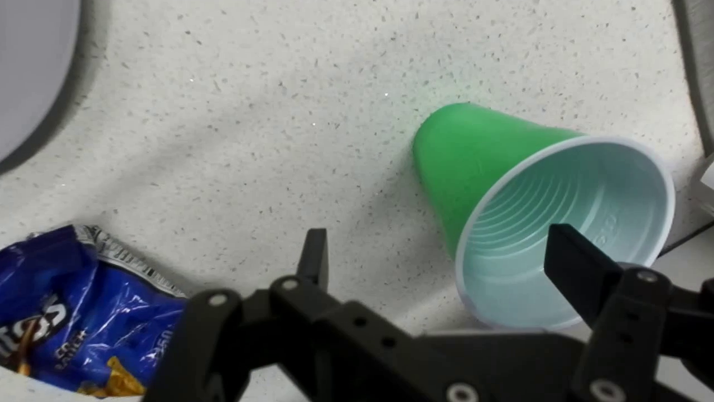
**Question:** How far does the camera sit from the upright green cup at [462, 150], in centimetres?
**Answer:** 18.5

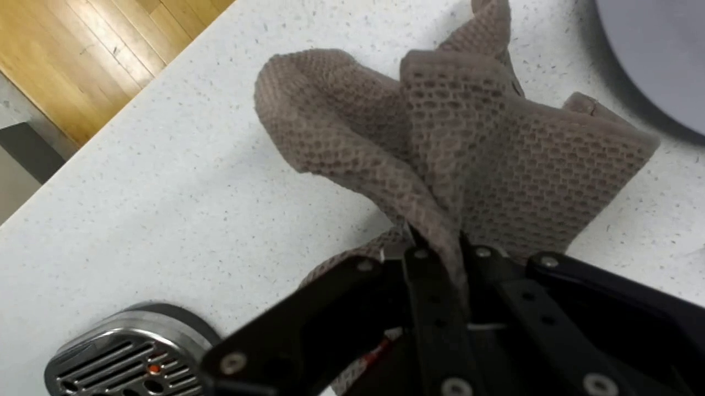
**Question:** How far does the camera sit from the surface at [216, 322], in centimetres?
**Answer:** 38.0

